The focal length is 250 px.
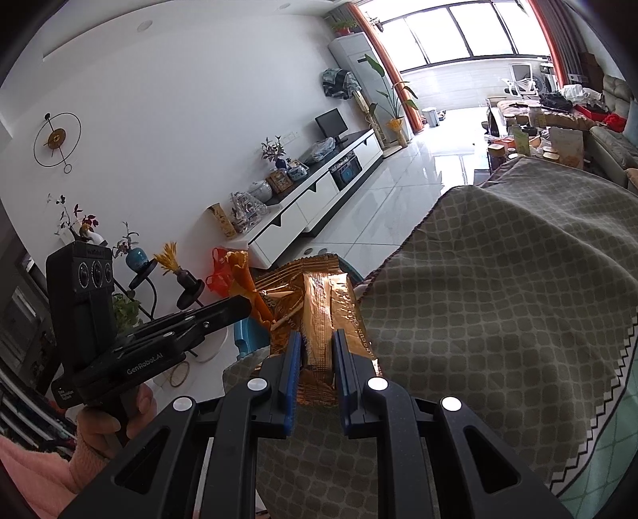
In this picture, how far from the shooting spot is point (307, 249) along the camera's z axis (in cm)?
171.8

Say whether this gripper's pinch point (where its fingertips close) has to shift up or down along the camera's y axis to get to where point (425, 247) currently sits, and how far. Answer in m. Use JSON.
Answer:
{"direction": "up", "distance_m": 0.058}

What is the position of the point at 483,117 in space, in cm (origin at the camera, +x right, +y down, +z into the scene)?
(225.0, -210.7, 219.4)

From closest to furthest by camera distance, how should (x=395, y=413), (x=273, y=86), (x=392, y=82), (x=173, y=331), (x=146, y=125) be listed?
1. (x=395, y=413)
2. (x=173, y=331)
3. (x=146, y=125)
4. (x=273, y=86)
5. (x=392, y=82)

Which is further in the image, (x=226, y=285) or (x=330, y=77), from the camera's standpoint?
(x=330, y=77)

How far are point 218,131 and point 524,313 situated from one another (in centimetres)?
191.7

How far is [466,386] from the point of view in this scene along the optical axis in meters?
0.10

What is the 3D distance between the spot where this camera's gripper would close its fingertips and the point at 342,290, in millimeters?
37

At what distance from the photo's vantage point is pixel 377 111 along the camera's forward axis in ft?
7.67

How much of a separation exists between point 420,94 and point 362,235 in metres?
3.34

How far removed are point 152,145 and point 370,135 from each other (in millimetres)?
2016

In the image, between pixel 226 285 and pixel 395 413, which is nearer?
pixel 395 413

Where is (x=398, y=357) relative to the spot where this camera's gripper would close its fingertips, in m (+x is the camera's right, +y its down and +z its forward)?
(0.048, 0.012, 0.004)

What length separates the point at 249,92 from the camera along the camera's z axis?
1.56m

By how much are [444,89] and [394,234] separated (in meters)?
3.41

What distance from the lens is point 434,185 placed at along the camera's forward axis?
1.61 metres

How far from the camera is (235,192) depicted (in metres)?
1.64

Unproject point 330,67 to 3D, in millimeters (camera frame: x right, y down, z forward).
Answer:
(174, -2471, 2133)

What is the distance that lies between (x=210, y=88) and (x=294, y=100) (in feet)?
2.74

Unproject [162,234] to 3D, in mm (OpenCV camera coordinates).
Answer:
(-969, -257, 1315)

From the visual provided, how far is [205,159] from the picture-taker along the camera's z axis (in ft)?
4.73

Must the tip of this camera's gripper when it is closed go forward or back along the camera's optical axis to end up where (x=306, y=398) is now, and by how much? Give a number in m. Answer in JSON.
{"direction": "back", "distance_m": 0.023}

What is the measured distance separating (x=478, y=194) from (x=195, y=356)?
1.64 m

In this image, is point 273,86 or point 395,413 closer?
point 395,413

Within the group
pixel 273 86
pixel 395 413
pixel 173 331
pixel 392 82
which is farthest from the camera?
pixel 392 82

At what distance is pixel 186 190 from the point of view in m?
1.39

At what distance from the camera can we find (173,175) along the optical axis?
1.31m
